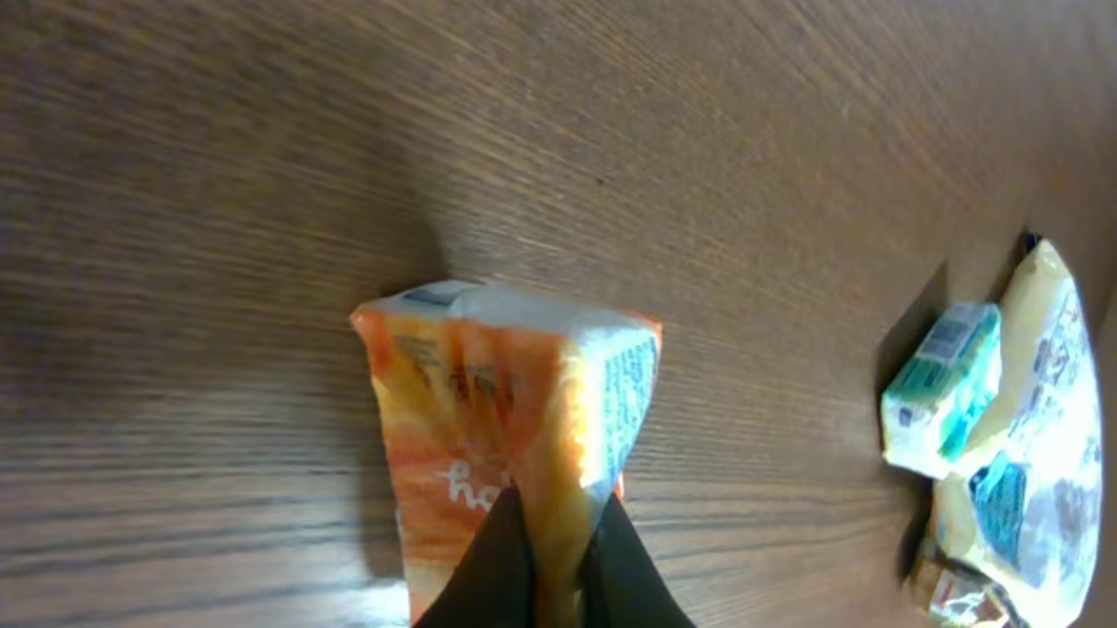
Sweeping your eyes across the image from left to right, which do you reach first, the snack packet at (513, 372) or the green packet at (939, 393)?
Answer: the snack packet
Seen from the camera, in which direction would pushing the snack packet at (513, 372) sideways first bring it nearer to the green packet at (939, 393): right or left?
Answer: right
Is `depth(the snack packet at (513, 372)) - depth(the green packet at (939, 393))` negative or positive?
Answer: negative
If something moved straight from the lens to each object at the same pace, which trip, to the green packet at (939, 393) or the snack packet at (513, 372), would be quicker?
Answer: the snack packet
